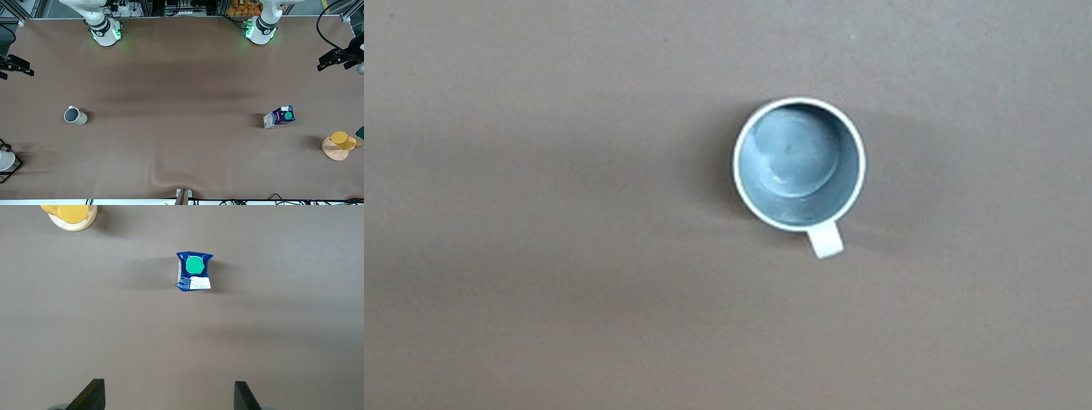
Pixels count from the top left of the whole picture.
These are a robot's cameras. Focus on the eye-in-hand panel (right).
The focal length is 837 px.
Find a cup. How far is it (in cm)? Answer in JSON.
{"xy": [797, 163], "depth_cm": 60.8}
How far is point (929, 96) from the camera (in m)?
0.60
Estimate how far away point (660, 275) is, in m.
0.63
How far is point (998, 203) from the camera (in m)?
0.61
